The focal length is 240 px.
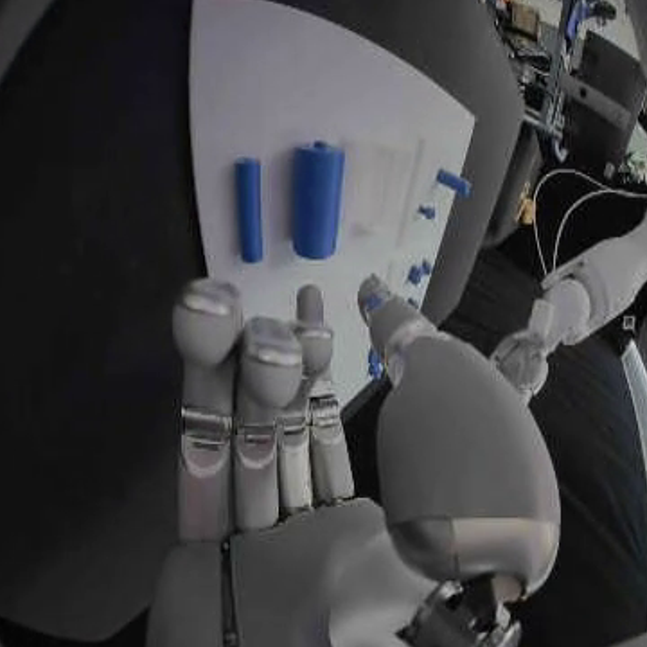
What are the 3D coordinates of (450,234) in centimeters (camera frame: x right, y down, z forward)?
(23.8, -14.3, 41.5)

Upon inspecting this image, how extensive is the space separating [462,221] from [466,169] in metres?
0.115

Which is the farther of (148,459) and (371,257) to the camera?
(371,257)

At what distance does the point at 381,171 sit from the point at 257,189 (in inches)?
5.27

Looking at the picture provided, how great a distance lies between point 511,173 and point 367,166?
1.429m

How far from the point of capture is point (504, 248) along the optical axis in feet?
7.828

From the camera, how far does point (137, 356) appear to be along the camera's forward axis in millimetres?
130

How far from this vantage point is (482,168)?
1.272 ft

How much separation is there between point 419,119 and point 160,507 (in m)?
0.404

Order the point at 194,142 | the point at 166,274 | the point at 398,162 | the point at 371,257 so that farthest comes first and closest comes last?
the point at 371,257, the point at 398,162, the point at 166,274, the point at 194,142

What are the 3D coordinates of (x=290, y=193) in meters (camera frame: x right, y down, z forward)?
(-0.024, -0.072, 0.160)

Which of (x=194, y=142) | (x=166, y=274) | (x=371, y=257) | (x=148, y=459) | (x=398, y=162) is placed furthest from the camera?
(x=371, y=257)

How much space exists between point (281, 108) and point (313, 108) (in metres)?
0.024

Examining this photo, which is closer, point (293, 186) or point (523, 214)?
point (293, 186)

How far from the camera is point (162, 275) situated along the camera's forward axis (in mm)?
126

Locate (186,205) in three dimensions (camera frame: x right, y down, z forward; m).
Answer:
(-0.077, -0.054, 0.121)

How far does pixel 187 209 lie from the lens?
12.2 cm

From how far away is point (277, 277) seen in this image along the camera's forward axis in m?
0.186

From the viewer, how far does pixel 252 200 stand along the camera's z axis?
126 millimetres

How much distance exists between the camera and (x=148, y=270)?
0.118 m

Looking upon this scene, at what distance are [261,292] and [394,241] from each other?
0.569ft

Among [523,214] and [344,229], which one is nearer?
[344,229]

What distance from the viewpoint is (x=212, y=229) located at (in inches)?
5.29
